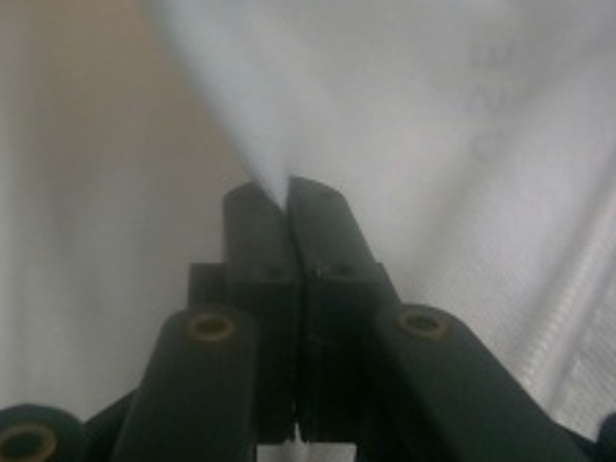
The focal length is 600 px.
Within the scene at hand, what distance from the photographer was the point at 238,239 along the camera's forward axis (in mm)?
89

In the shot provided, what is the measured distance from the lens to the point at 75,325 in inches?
6.02

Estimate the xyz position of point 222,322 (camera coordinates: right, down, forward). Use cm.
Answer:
(-1.0, 1.1, 7.1)

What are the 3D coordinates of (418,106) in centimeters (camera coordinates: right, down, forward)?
(2.8, -3.3, 16.2)

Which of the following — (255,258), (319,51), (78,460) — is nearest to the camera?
(78,460)

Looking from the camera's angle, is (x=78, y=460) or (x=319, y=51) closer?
(x=78, y=460)

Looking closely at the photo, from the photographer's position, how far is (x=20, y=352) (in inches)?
5.98

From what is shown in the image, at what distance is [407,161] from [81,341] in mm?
96

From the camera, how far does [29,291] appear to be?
0.154 meters

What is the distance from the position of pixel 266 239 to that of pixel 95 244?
0.083 metres

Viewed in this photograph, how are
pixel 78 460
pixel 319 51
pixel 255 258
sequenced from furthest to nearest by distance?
pixel 319 51 → pixel 255 258 → pixel 78 460

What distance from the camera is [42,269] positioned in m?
0.155

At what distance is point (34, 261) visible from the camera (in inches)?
6.09

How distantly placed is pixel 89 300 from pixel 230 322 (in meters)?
0.096

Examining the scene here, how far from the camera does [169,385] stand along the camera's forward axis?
0.061 meters

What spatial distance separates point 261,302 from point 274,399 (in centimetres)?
1.3

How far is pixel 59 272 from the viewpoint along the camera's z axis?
0.155m

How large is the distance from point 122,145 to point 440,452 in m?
0.126

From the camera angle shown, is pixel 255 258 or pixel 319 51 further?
pixel 319 51

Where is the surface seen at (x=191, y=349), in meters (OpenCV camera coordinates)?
(-0.013, 0.013, 0.066)

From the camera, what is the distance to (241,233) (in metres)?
0.090

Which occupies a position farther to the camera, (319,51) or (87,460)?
(319,51)

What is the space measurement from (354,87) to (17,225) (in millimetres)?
98
